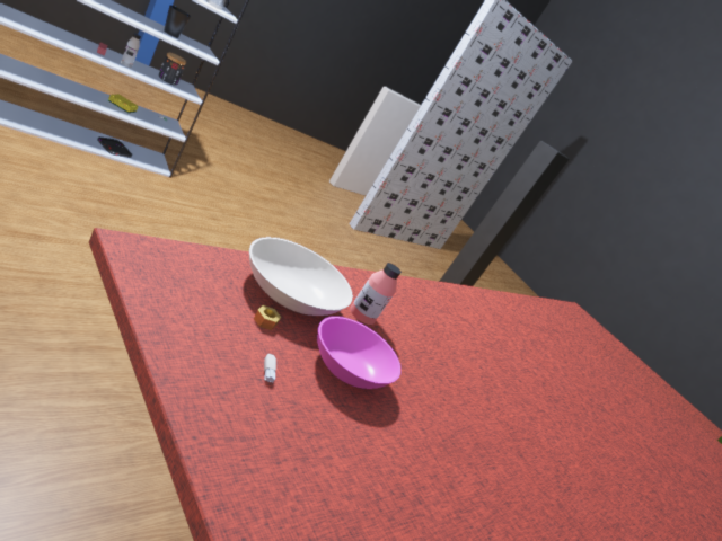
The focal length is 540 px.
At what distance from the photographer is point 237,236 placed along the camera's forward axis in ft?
7.978

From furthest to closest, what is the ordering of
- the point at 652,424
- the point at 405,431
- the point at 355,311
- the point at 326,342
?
the point at 652,424 > the point at 355,311 > the point at 326,342 > the point at 405,431

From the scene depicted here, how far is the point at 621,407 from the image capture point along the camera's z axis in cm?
130.4

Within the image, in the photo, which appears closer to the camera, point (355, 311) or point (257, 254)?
point (257, 254)

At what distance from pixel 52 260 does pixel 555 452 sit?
1508 mm

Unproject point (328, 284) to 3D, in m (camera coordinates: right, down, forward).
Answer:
(-0.057, 0.025, 0.961)

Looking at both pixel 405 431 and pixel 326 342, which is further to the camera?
pixel 326 342

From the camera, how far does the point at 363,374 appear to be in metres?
0.822

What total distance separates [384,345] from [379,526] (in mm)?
306

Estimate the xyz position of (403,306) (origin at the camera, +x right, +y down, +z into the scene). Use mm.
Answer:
(87, 73, 1117)

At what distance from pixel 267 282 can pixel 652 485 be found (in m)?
0.840

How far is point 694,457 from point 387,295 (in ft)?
3.009

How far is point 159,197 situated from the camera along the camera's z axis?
2.342 metres

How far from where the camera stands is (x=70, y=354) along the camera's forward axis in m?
1.404

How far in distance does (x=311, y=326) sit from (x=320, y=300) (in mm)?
79

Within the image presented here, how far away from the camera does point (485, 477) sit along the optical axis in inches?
30.65

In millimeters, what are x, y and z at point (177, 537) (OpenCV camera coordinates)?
(-392, 570, 1158)

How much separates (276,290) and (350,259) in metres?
2.084

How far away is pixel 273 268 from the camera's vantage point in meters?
0.936

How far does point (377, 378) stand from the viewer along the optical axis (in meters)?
0.818

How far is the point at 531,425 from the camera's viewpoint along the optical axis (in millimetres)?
985

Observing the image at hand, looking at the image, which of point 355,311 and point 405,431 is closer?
point 405,431

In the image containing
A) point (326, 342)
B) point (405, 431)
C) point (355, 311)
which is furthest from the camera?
point (355, 311)
